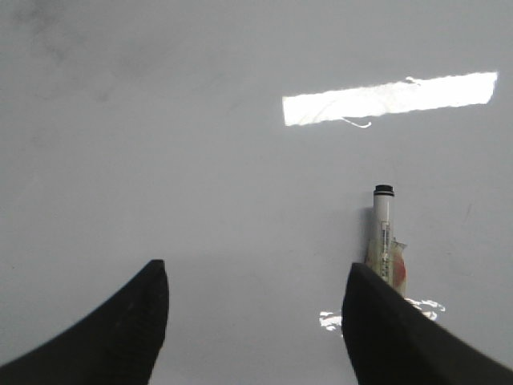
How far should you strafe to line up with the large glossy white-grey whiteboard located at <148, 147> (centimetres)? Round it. Close to 9 cm left.
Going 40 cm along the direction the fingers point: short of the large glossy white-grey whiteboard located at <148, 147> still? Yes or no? no
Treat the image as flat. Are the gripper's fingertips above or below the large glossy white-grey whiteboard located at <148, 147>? In the image, the gripper's fingertips are below the large glossy white-grey whiteboard located at <148, 147>.
